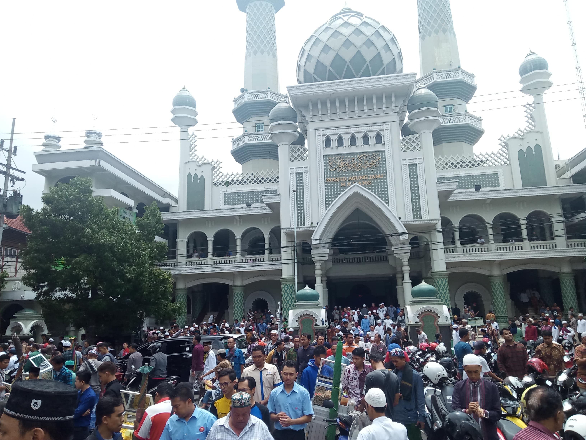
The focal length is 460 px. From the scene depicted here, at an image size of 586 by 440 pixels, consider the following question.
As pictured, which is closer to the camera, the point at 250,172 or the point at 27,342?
the point at 27,342

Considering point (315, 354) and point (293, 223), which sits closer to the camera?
point (315, 354)

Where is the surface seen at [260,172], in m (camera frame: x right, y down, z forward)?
(-1.91, -2.82, 27.05)

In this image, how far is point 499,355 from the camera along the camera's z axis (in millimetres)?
6586

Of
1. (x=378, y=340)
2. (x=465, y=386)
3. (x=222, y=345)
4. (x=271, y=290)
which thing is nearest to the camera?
(x=465, y=386)

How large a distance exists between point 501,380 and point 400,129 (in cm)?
2177

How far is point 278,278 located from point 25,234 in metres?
13.7

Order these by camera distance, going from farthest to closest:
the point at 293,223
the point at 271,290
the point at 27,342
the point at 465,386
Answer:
the point at 271,290, the point at 293,223, the point at 27,342, the point at 465,386

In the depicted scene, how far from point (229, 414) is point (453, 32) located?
3125 centimetres

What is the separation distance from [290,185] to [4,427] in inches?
825

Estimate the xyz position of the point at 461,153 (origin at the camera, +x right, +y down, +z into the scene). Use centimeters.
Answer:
(1011, -400, 2755)

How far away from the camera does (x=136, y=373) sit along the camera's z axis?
9523 mm

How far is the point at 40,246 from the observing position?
1579cm

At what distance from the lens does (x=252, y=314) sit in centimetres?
2433

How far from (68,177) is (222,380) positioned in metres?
22.4

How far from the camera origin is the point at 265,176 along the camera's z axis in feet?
88.2

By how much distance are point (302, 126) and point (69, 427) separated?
82.7ft

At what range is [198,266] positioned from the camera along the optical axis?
2470cm

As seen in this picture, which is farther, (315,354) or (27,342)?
(27,342)

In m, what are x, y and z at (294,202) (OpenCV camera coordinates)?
(0.07, -0.84, 22.53)

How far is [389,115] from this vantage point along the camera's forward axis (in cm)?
2305

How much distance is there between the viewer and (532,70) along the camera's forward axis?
25.4 meters

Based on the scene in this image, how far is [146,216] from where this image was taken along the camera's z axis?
1927 centimetres
